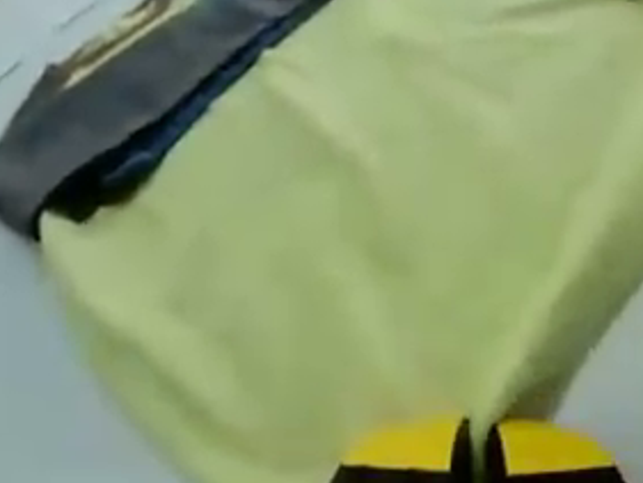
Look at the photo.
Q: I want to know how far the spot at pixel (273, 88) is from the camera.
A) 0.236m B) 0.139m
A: A)
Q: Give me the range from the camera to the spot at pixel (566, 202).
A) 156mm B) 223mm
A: A)
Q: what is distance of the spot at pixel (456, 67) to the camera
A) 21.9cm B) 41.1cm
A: A)
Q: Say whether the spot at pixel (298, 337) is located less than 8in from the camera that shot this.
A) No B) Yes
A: B)
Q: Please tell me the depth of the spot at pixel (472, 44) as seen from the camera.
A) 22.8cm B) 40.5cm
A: A)
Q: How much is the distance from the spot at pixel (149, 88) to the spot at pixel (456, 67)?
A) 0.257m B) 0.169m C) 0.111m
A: B)
